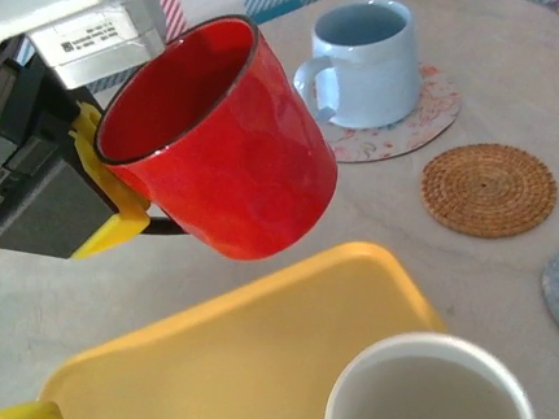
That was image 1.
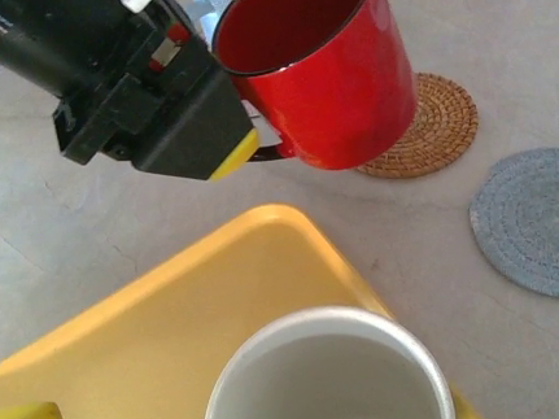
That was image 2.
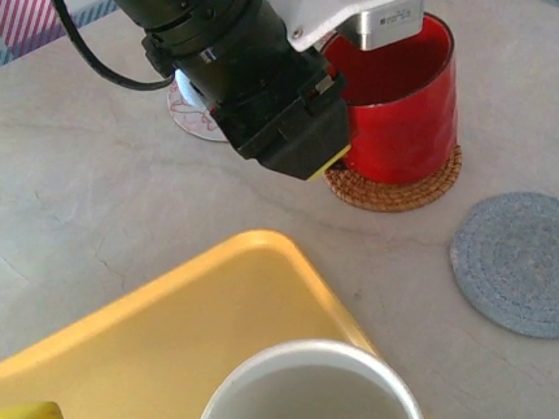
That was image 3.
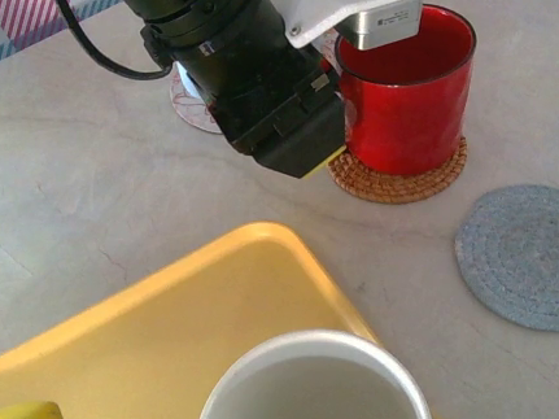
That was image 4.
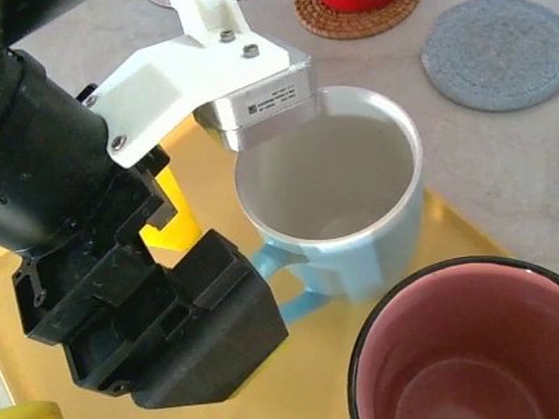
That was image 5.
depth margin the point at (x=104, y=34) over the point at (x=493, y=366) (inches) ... 9.4
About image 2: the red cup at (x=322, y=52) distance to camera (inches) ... 8.7
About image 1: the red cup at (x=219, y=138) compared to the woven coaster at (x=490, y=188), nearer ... red cup
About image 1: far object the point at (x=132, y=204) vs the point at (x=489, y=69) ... point at (x=489, y=69)
